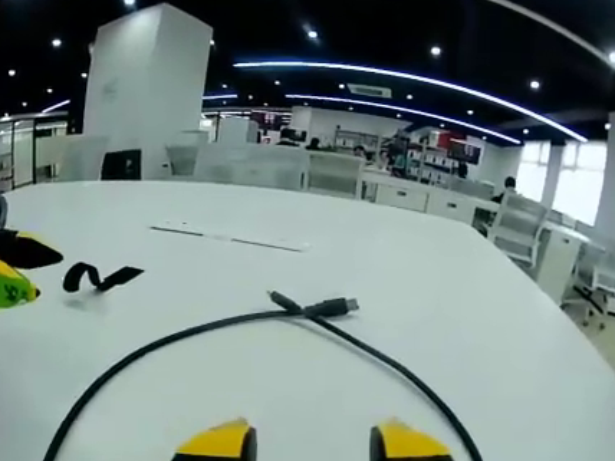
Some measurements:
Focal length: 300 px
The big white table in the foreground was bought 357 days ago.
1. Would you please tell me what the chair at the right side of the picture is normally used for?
Sitting on
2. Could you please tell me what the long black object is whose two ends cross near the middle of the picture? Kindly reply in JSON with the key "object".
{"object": "cable"}
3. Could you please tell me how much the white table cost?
I'm sorry, but the table's price can't be told from the photo.
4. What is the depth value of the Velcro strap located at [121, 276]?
0.31 meters
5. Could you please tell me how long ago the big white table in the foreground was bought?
357 days ago
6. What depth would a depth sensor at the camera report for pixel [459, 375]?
0.20 meters
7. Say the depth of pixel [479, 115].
5.30 meters
